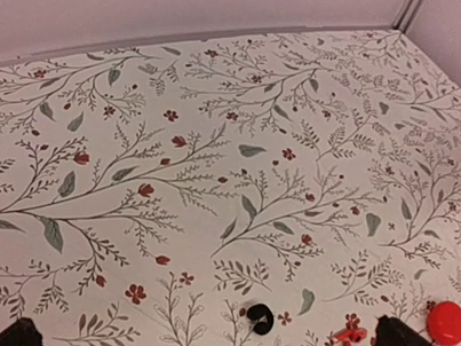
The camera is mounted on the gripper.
* **end effector aim correction toward the red disc @ x=447, y=321:** right by 240 mm and down by 204 mm
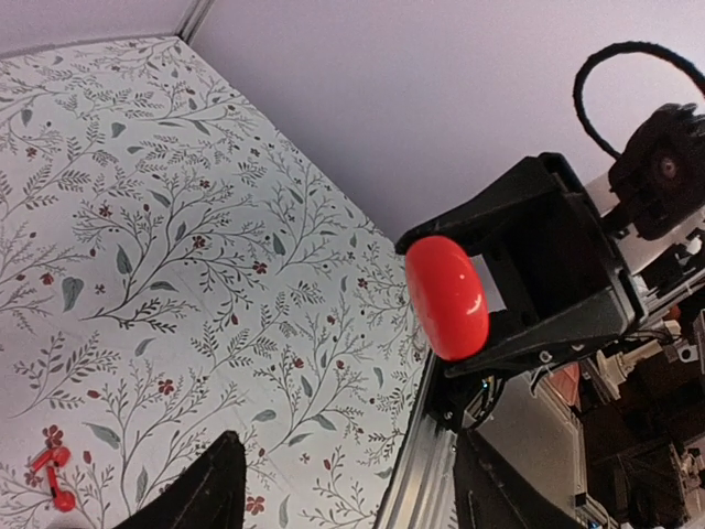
* **end effector aim correction toward the red disc @ x=446, y=292:** right by 32 mm and up by 25 mm
